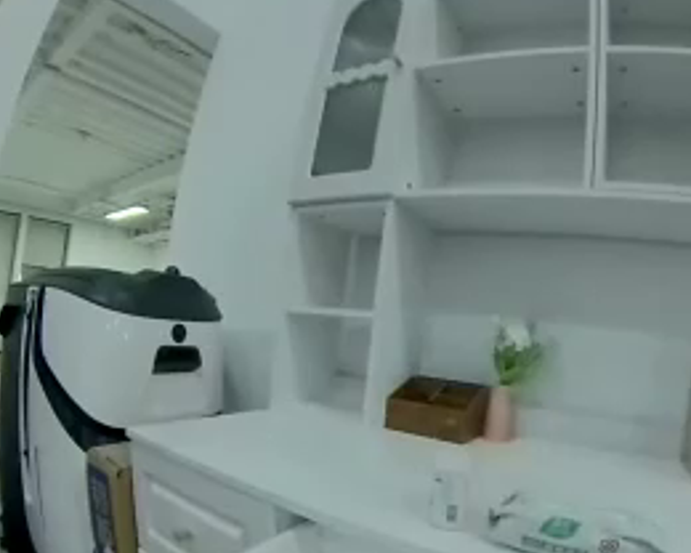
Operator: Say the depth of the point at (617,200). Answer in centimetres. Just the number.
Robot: 60.6
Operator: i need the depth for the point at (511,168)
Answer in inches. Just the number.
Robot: 37.9
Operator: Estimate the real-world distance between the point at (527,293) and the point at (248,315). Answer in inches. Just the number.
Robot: 37.6
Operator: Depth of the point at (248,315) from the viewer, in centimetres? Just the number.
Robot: 144.8
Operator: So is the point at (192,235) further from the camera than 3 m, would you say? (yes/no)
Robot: No.
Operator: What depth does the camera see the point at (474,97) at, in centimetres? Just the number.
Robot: 94.8
